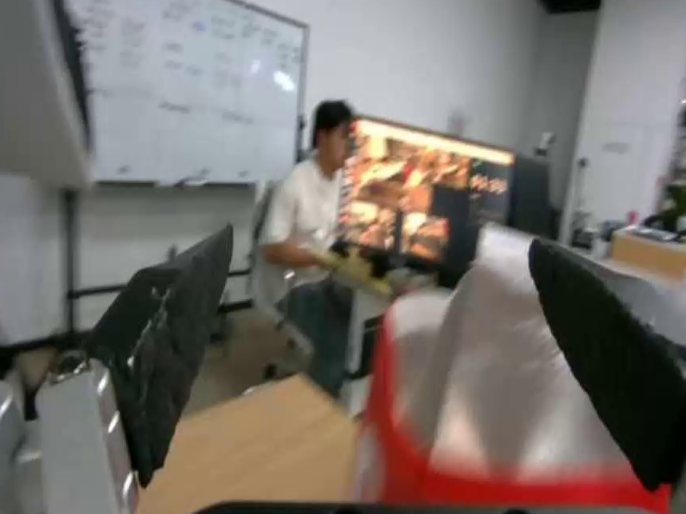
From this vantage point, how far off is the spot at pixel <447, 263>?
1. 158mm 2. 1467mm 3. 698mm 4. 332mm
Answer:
2.
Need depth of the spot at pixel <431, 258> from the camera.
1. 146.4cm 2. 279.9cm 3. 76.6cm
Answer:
1.
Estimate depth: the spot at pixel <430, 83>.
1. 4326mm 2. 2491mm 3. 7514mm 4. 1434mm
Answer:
1.
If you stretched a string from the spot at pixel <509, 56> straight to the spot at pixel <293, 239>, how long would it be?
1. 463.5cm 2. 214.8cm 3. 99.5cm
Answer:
1.
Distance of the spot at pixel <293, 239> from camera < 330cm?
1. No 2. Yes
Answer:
2.
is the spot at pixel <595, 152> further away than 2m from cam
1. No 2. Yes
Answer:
2.
